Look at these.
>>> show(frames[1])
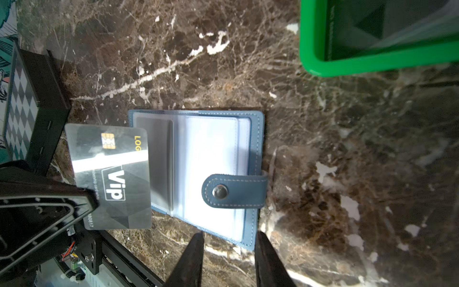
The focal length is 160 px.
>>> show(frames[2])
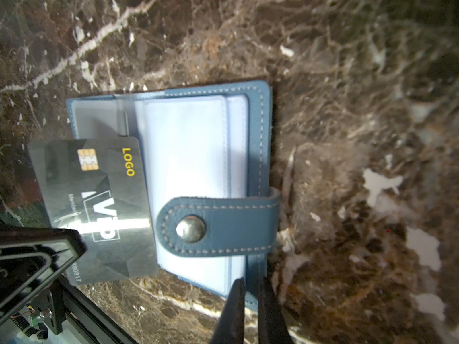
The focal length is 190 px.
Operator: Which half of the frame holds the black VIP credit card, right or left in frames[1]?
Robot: Left.
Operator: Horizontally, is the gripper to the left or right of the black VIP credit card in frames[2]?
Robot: Right.
